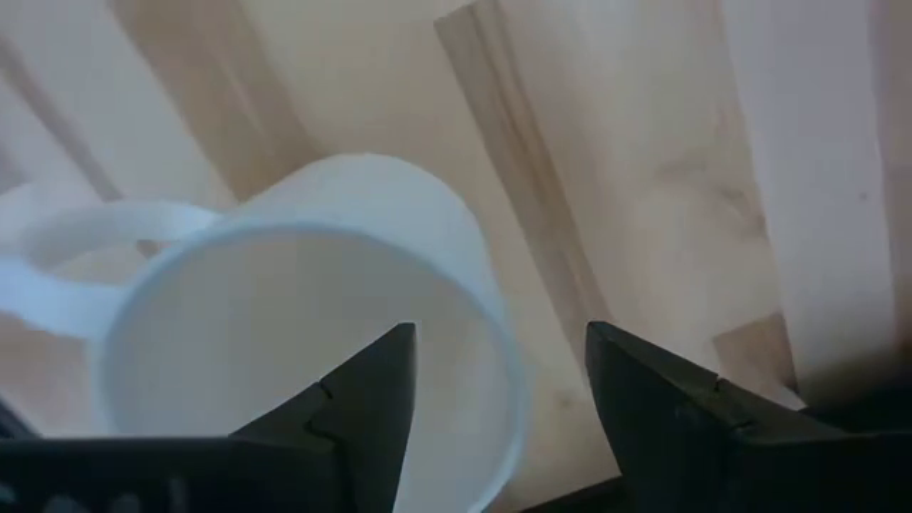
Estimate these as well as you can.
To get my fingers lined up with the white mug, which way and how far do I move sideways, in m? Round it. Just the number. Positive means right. -0.05
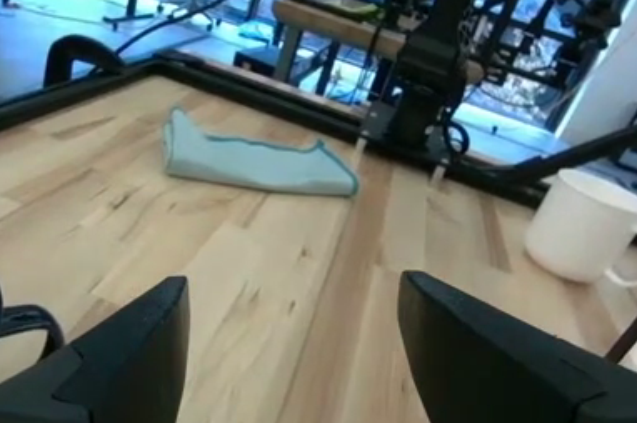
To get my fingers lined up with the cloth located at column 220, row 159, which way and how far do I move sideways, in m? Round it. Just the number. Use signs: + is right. -0.03
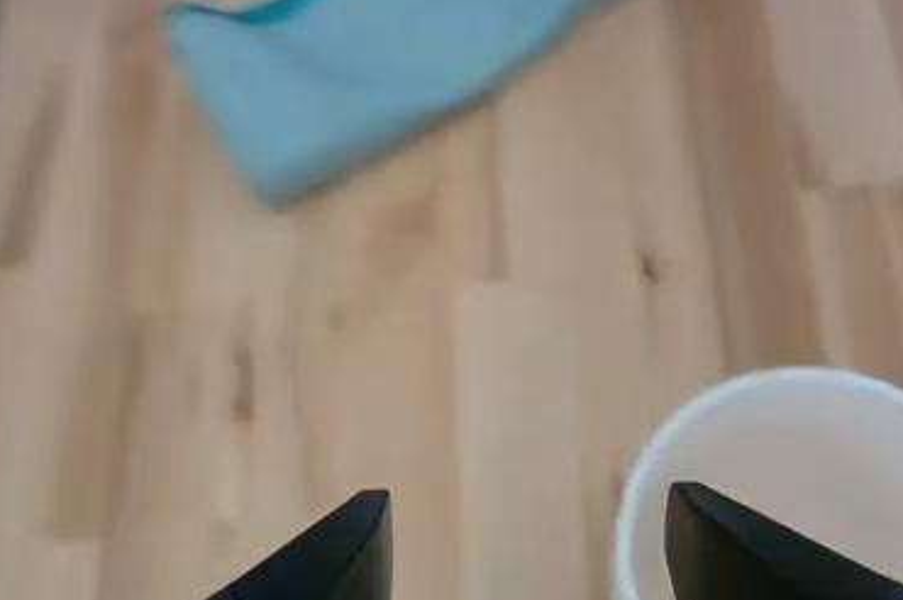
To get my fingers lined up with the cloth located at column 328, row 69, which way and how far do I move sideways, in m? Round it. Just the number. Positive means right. -0.06
